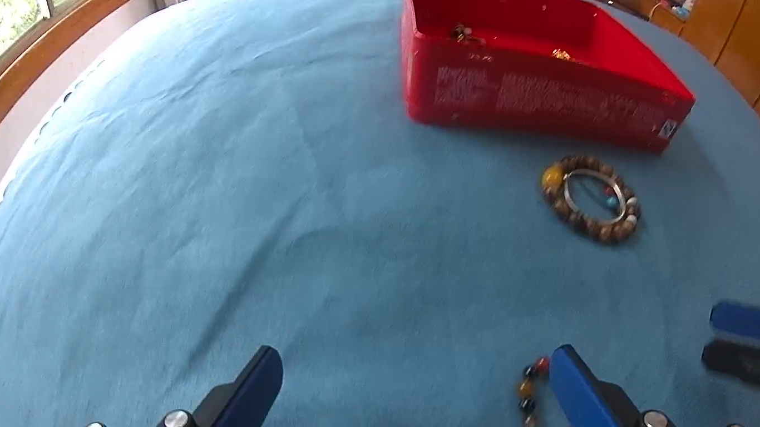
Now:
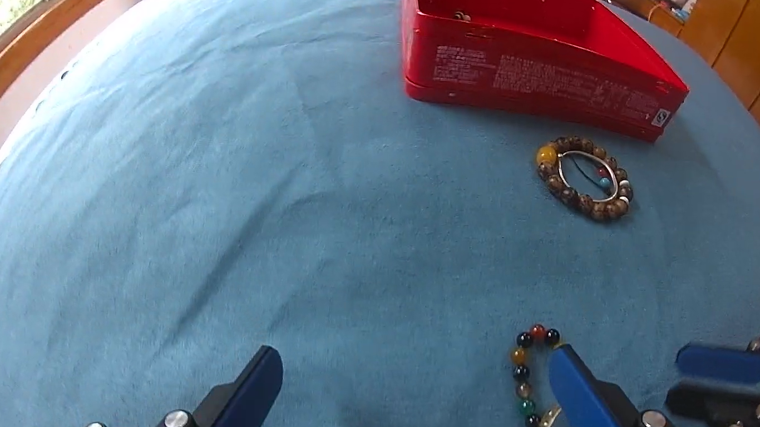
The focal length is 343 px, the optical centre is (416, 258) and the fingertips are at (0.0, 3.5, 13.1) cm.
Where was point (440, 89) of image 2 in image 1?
[442, 112]
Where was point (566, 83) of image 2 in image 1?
[571, 99]
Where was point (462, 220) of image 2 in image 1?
[467, 251]
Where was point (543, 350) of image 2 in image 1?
[549, 380]
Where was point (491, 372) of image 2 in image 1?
[497, 405]
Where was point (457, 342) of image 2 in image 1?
[463, 377]
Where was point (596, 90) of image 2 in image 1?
[601, 105]
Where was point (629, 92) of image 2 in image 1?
[635, 105]
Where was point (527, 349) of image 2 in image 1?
[533, 381]
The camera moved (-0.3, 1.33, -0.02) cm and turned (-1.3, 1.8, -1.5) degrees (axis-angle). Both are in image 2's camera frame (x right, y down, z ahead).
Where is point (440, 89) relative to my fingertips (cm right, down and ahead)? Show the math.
Match in image 1: (442, 112)
Lens distortion: too large to triangulate
Depth ~ 22.4 cm
Right of the camera ~ 1.7 cm
Down from the camera ~ -12.1 cm
From the fingertips = (right, down, depth) - fingertips = (1.7, -12.1, 22.4) - (0.0, 3.5, 13.1) = (1.7, -15.6, 9.3) cm
Between the fingers? no
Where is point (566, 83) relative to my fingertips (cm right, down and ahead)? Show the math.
Match in image 1: (571, 99)
Lens distortion: too large to triangulate
Depth ~ 21.4 cm
Right of the camera ~ 11.3 cm
Down from the camera ~ -13.1 cm
From the fingertips = (right, down, depth) - fingertips = (11.3, -13.1, 21.4) - (0.0, 3.5, 13.1) = (11.3, -16.6, 8.3) cm
Between the fingers? no
